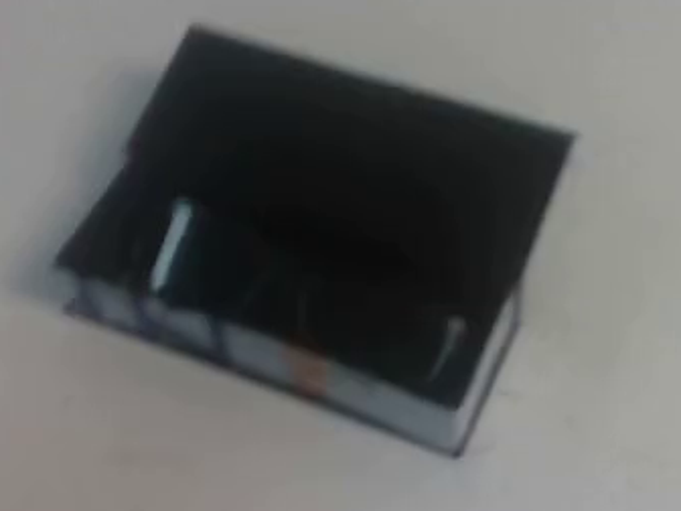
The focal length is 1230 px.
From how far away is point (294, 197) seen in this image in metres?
0.48

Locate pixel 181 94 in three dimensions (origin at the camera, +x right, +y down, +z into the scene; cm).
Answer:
(-6.6, -6.7, 51.9)

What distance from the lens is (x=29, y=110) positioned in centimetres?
58.1

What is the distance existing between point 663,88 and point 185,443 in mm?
274

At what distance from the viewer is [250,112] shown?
50.8cm

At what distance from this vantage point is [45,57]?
23.69 inches

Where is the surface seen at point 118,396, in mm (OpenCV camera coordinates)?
(-86, 55, 483)

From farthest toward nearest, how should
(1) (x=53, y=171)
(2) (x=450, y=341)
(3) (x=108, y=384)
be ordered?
(1) (x=53, y=171) > (3) (x=108, y=384) > (2) (x=450, y=341)

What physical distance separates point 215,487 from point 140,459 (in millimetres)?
31

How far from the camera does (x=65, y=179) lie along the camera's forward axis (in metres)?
0.55

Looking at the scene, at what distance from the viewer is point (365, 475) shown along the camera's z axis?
0.45m

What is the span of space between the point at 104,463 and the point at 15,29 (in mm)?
249

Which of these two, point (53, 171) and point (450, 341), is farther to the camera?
point (53, 171)

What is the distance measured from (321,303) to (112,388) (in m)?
0.09

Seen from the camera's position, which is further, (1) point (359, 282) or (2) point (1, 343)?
(2) point (1, 343)

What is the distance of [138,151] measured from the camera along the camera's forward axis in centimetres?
50.6

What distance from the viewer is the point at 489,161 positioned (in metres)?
0.48

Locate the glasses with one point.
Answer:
(303, 303)
